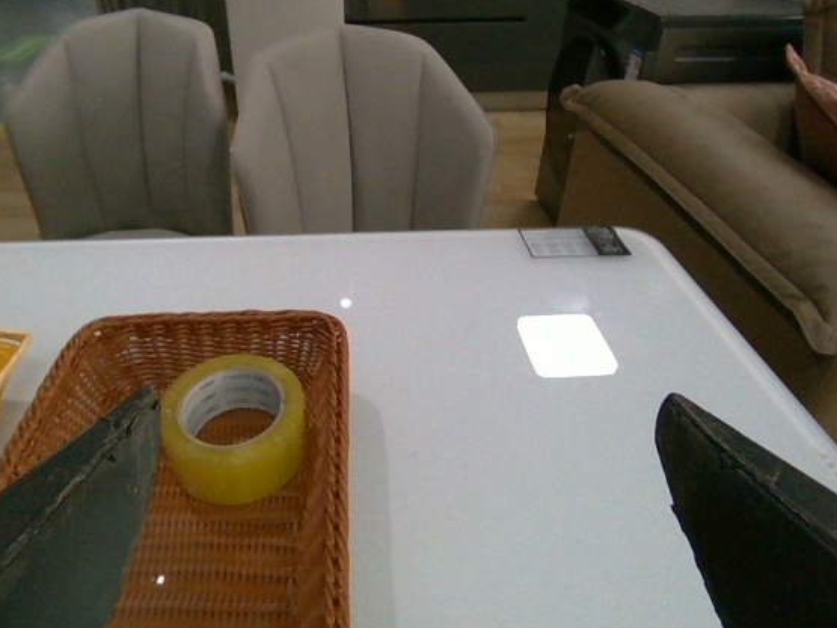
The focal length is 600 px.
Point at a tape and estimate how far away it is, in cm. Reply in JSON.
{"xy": [243, 471], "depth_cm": 44.1}
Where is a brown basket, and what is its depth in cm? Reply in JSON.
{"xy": [263, 562], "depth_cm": 41.6}
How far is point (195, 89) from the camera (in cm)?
108.2
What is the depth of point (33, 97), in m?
1.109
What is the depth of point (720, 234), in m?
1.075
